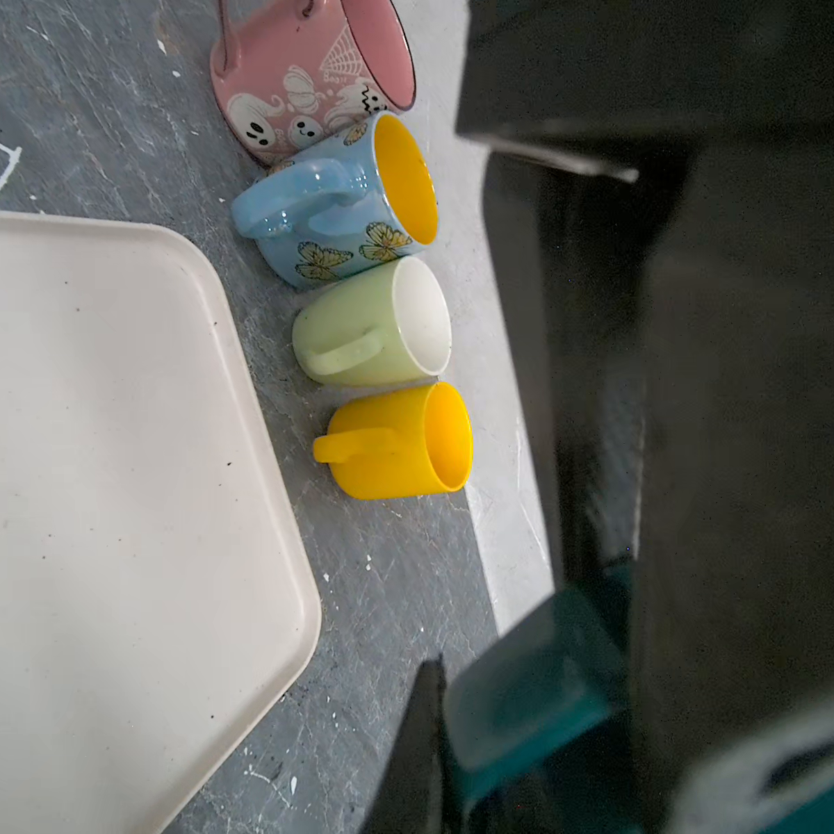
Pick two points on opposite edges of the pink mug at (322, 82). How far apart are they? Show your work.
Actual size ≈ 13.7 cm
Edges: (212, 82), (415, 82)
Apparent size = 415 − 212 = 203 px
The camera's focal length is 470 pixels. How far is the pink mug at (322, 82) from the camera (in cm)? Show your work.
Depth = focal length × actual size / apparent size = 470 × 13.7 / 203 = 31.7 cm
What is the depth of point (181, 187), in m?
0.292
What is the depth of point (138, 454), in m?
0.245
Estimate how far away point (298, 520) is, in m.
0.342
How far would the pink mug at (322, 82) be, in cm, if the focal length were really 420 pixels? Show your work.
Depth = focal length × actual size / apparent size = 420 × 13.7 / 203 = 28.3 cm
